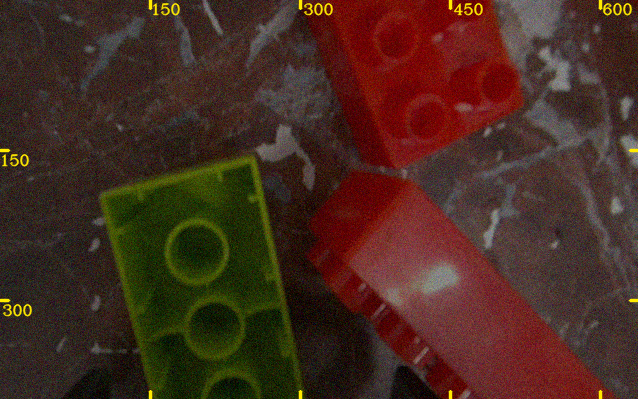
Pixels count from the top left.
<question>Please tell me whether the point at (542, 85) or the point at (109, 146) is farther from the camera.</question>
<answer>The point at (542, 85).</answer>
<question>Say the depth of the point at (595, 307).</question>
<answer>~4.9 in.</answer>
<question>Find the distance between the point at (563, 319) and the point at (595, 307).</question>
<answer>~0.4 in.</answer>
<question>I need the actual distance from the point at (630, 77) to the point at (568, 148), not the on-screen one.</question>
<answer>~1.0 in.</answer>
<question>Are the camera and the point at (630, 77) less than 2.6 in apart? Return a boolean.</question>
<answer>False</answer>
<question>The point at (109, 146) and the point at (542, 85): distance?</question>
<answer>~4.5 in.</answer>
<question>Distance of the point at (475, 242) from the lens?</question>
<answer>~4.5 in.</answer>
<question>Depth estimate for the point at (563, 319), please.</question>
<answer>~4.9 in.</answer>
